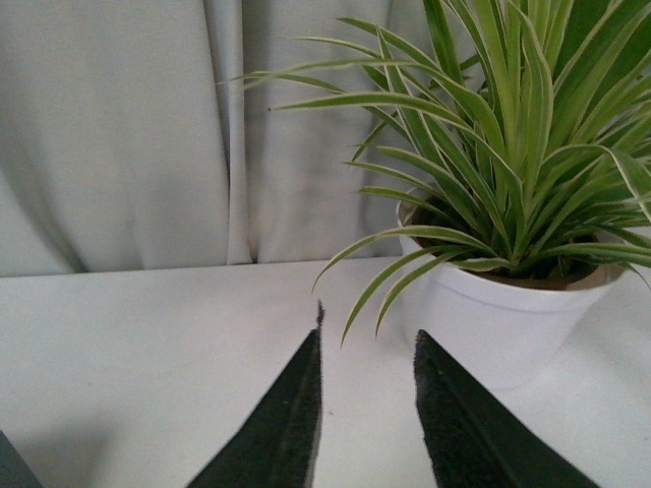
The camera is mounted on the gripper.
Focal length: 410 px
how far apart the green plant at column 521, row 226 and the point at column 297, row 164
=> Best guess: 9.1in.
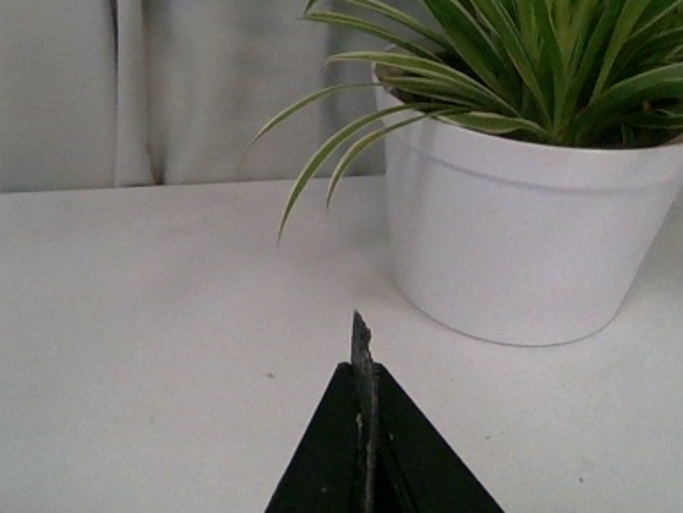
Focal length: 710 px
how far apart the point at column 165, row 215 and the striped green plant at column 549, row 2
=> Best guess: 12.1in.
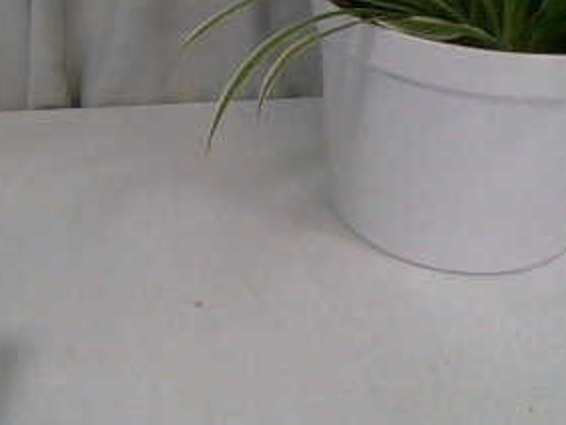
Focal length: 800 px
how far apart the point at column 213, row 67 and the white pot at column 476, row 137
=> Best guess: 10.0in.
